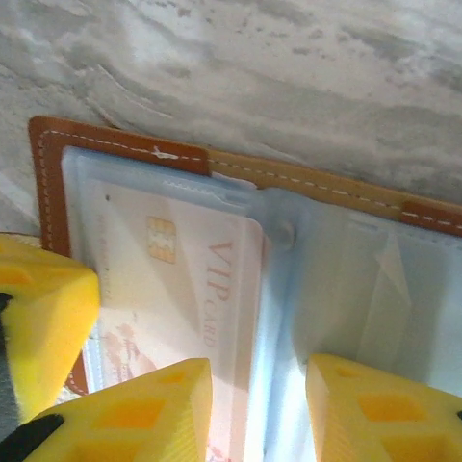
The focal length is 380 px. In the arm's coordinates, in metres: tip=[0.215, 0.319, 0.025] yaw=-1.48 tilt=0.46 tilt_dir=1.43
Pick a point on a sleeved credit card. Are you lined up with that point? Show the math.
Sleeved credit card: pixel (188, 279)
Where the gripper would land: (267, 363)
Gap right in the image ≈ -0.022 m
Gap up in the image ≈ 0.021 m
Image right, in the arm's axes = (cos(yaw), sin(yaw)) = (cos(-1.48), sin(-1.48)) = (0.091, -0.996)
Image up, in the arm's axes = (-sin(yaw), cos(yaw)) = (0.996, 0.091)
Move = gap right * image right + gap up * image up = -0.022 * (0.091, -0.996) + 0.021 * (0.996, 0.091) = (0.019, 0.024) m
New position = tip + move = (0.215, 0.319) + (0.019, 0.024) = (0.234, 0.343) m
Length of the move = sqrt(0.019^2 + 0.024^2) = 0.031 m
Lined up (within 0.02 m)? 0.031 >= 0.02, so no
